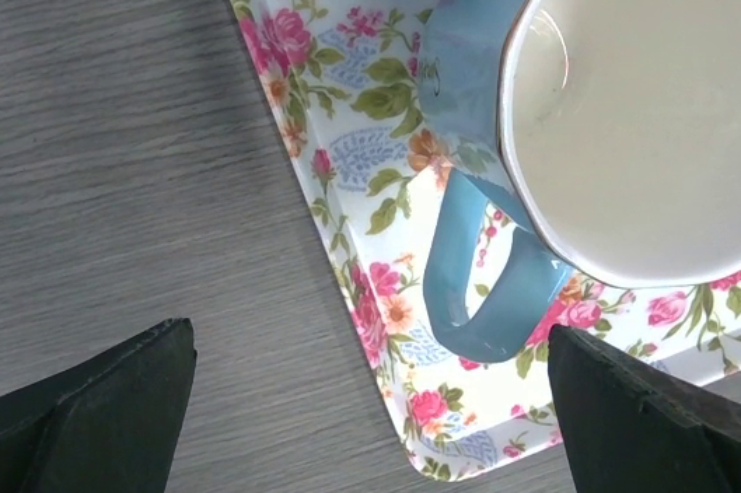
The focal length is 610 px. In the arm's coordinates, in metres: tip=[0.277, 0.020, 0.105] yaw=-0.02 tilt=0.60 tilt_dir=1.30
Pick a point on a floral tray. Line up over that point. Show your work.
Floral tray: at (332, 16)
Where the gripper would land: (337, 249)
Gap right in the picture ≈ 0.001 m
Gap up in the picture ≈ 0.081 m
Picture right, in the arm's axes = (cos(yaw), sin(yaw)) = (cos(-0.02), sin(-0.02)) = (1.000, -0.020)
Picture up, in the arm's axes = (-sin(yaw), cos(yaw)) = (0.020, 1.000)
Move = gap right × picture right + gap up × picture up = 0.001 × (1.000, -0.020) + 0.081 × (0.020, 1.000) = (0.003, 0.081) m
Goal = tip + move = (0.277, 0.020) + (0.003, 0.081) = (0.280, 0.101) m
Length of the move = √(0.003² + 0.081²) = 0.081 m
Lined up to begin with (within 0.02 m)? 0.081 ≥ 0.02, so no
